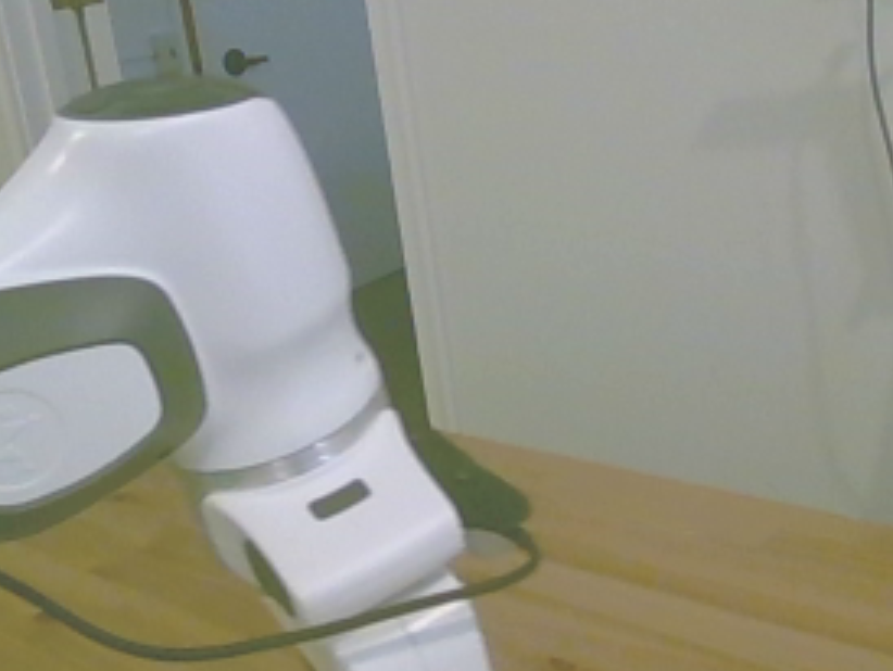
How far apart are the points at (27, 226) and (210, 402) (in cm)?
8.2
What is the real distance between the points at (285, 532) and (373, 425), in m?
0.053
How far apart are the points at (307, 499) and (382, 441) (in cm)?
3.7
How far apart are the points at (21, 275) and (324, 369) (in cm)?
10.9
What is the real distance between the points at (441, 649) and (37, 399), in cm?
15.9
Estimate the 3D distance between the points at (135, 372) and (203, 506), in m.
0.082
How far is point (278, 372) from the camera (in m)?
0.445
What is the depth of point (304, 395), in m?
0.452
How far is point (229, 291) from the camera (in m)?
0.428
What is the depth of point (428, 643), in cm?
43.6
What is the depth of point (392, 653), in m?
0.431
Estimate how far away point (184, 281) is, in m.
0.422
